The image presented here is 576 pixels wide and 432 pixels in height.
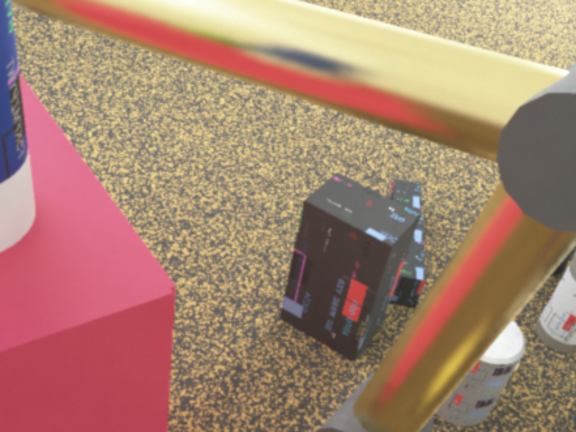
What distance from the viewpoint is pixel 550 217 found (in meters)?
0.355

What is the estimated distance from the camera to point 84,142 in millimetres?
1007

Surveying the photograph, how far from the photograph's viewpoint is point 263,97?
1174 millimetres

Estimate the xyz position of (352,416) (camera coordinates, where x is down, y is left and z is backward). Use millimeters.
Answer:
(158, -50, -555)

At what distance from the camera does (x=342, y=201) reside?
0.707 meters

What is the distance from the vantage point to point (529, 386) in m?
0.782

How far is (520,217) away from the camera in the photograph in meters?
0.380

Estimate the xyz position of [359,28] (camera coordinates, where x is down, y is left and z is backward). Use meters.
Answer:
(-0.103, -0.040, -0.408)

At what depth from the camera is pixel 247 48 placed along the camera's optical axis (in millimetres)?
437

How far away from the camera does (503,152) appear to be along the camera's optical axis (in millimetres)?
357

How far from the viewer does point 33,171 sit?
16.72 inches
